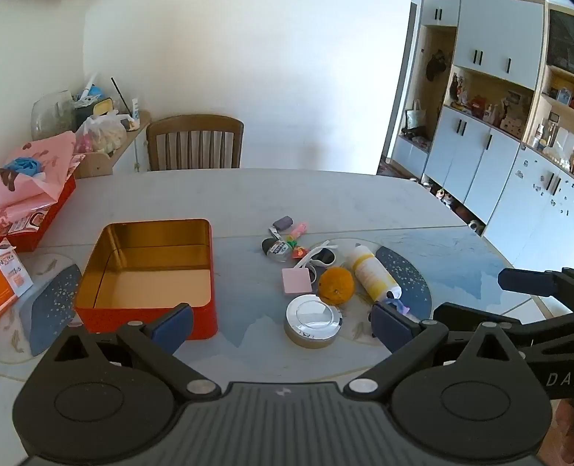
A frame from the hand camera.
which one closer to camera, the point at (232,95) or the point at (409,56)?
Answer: The point at (232,95).
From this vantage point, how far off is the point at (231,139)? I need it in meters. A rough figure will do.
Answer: About 1.2 metres.
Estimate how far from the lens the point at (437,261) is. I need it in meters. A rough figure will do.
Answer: About 0.5 metres.
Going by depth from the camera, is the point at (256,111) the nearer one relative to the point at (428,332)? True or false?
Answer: False.
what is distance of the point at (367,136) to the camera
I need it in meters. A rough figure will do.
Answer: About 1.5 metres.
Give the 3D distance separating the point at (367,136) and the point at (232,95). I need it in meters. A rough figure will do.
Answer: About 0.8 metres.
